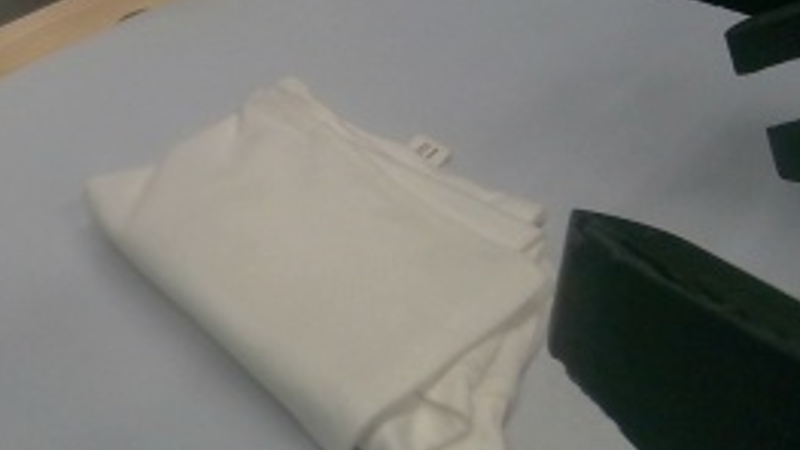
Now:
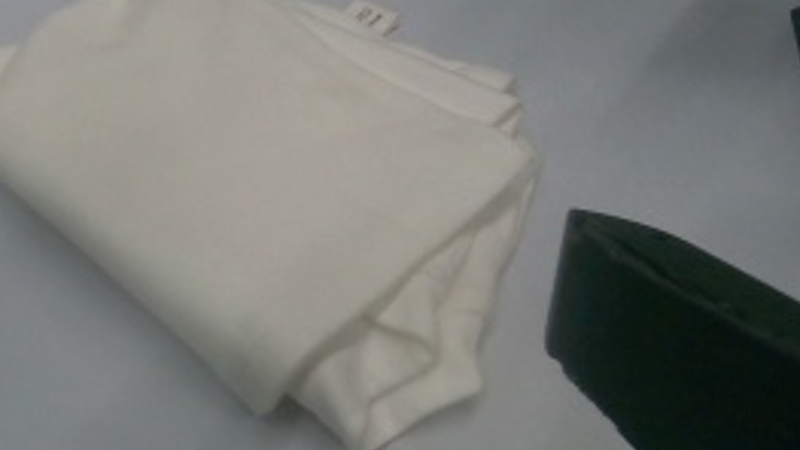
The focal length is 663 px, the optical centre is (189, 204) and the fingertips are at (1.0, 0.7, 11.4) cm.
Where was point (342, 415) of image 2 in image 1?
out of view
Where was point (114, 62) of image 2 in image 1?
[228, 185]
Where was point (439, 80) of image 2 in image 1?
[480, 212]
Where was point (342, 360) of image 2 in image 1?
[398, 423]
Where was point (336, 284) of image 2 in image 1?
[395, 367]
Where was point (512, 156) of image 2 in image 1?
[535, 277]
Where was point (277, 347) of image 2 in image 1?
[351, 410]
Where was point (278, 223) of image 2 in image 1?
[352, 318]
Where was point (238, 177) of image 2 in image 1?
[323, 281]
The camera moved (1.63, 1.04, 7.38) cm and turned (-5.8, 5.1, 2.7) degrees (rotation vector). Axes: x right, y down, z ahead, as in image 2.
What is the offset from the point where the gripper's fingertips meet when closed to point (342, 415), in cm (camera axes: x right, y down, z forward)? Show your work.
Match in image 1: out of view, so can't triangulate
Depth by eye ≈ 16.1 cm
Right of the camera = (x - centre x) · depth / focal length = (342 - 189) · 16.1 / 663 = 3.7 cm
Down from the camera = (y - centre y) · depth / focal length = (415 - 204) · 16.1 / 663 = 5.1 cm
Offset = (right, down, depth) - fingertips = (3.7, 5.1, 16.1) - (1.0, 0.7, 11.4) = (2.7, 4.4, 4.7) cm
Between the fingers? no
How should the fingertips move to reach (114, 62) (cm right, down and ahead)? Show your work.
Match in image 1: (228, 185)
Lens distortion: small
With the camera's turn undone = (228, 185) rotated by (5.8, -5.1, -2.7) degrees = (166, 117)
Parallax in y = 117 - 62 = 55 px
Pixels from centre = 117 - 204 = -87 px
Depth = (focal length · move down - pixels from centre · move ahead) / parallax = (663 · 1.04 - (-87) · 7.38) / 55 = (689.52 - (-642.06)) / 55 = 1331.58 / 55 = 24.2 cm
Right of the camera = (x - centre x) · depth / focal length = (114 - 189) · 24.2 / 663 = -2.7 cm
Down from the camera = (y - centre y) · depth / focal length = (62 - 204) · 24.2 / 663 = -5.2 cm
Offset = (right, down, depth) - fingertips = (-2.7, -5.2, 24.2) - (1.0, 0.7, 11.4) = (-3.7, -5.9, 12.8) cm
Between the fingers? no
